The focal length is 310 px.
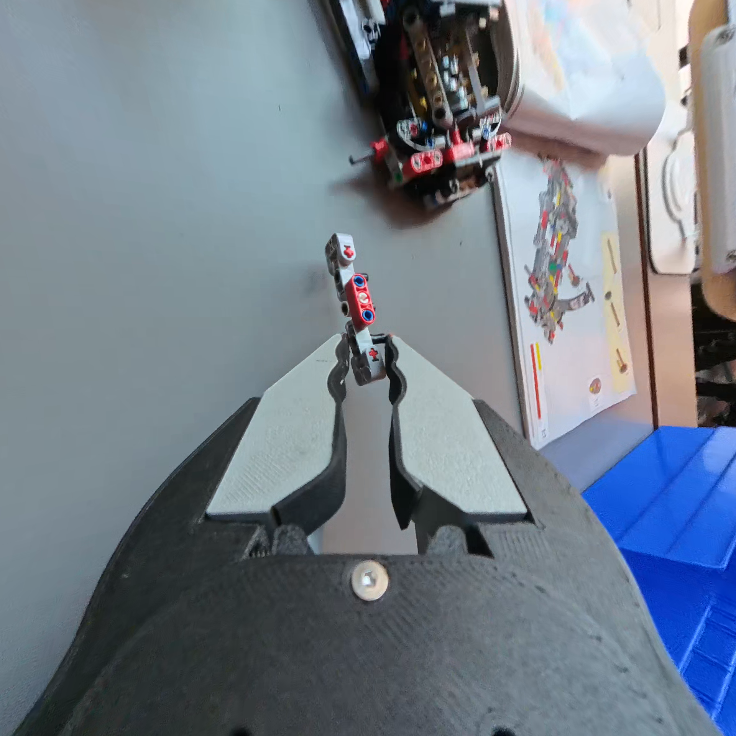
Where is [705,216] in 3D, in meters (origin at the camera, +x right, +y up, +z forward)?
(0.340, 0.153, 0.311)

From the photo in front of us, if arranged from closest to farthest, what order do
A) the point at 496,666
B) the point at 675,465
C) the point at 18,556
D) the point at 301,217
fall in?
the point at 496,666 < the point at 18,556 < the point at 301,217 < the point at 675,465

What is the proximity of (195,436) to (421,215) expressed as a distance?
17.8cm

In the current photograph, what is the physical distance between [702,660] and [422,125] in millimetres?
539

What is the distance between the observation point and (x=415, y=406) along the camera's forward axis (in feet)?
0.302

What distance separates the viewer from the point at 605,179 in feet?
1.020

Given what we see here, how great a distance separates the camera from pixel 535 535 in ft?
0.198

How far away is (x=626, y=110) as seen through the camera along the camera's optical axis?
0.261m

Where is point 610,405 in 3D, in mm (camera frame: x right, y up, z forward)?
(255, -40, 324)

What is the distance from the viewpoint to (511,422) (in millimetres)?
247

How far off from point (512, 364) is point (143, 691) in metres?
0.257

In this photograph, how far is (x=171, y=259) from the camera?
0.417 ft

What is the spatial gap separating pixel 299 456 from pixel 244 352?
83 mm

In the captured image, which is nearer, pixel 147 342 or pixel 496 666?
pixel 496 666

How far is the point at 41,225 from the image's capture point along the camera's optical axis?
0.107m

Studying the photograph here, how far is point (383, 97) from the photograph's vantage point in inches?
6.62

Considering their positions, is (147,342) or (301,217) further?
(301,217)

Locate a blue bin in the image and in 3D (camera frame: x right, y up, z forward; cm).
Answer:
[657,498], at (24.8, -11.2, 26.5)
